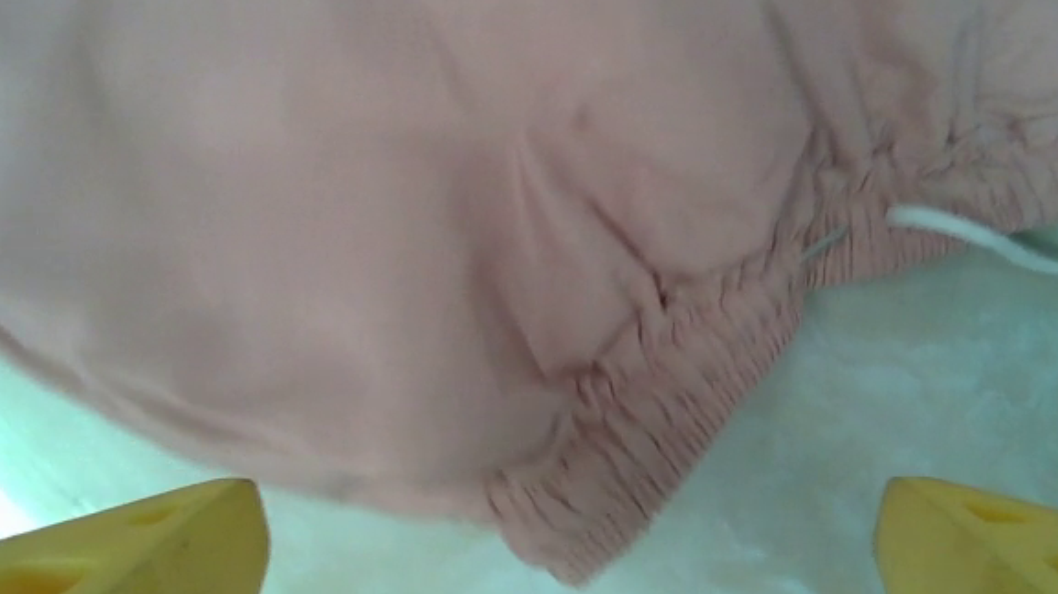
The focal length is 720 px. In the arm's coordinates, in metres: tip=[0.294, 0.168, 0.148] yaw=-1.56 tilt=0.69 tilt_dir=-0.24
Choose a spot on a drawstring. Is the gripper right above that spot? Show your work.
Drawstring: at (1051, 261)
Going straight down, the gripper lands at: (484, 447)
Gap right in the image ≈ 0.220 m
Gap up in the image ≈ 0.065 m
Image right, in the arm's axes = (cos(yaw), sin(yaw)) = (cos(-1.56), sin(-1.56)) = (0.011, -1.000)
Image up, in the arm's axes = (-sin(yaw), cos(yaw)) = (1.000, 0.011)
Move = gap right × image right + gap up × image up = 0.220 × (0.011, -1.000) + 0.065 × (1.000, 0.011) = (0.067, -0.219) m
New position = tip + move = (0.294, 0.168) + (0.067, -0.219) = (0.361, -0.051) m
Distance to move = √(0.067² + (-0.219)²) = 0.229 m
Lined up (within 0.02 m)? 0.229 ≥ 0.02, so no
